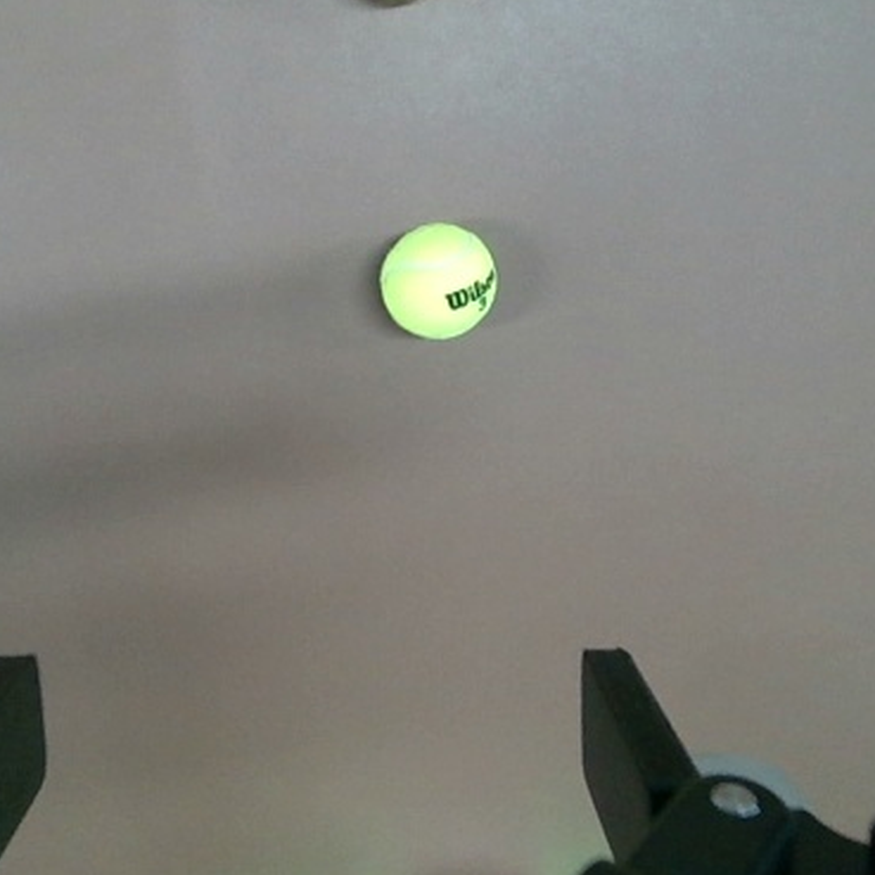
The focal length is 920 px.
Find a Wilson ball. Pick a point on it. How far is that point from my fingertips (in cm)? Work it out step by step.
Where the fingertips would meet: at (313, 667), depth: about 16.4 cm
Wilson ball: at (439, 280), depth: about 51.7 cm
Ahead = object depth - fingertip depth = 51.7 - 16.4 = 35.3 cm
Right of the fingertips: about 4.8 cm
Down from the fingertips: about -8.9 cm
Straight-line distance = sqrt(ahead^2 + right^2 + down^2) = sqrt(35.3^2 + 4.8^2 + (-8.9)^2) = 36.7 cm
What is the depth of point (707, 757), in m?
0.645
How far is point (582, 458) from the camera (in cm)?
60.3
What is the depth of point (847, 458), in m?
0.599
